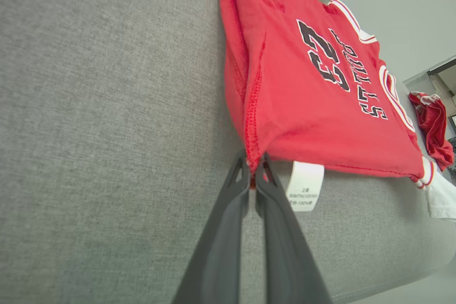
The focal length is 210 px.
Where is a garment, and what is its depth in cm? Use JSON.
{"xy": [428, 104], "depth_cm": 46.3}
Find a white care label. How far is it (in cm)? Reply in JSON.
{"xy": [302, 193], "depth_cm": 12.5}
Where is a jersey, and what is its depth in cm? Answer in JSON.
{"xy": [318, 112], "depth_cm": 19.2}
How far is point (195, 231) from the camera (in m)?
0.131
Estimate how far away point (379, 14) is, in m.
0.709
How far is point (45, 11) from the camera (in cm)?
11.1
